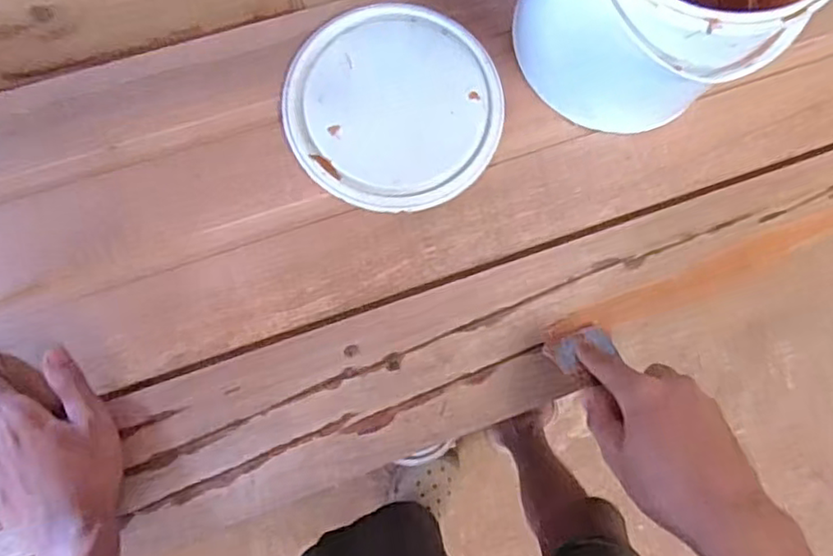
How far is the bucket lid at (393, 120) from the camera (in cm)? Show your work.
Opposite edges: (281, 108), (505, 108)
Actual size ≈ 18.4 cm
Apparent size = 505 - 281 = 224 px
Focal length ≈ 640 px
Depth = focal length * actual size / apparent size = 640 * 18.4 / 224 = 52.6 cm
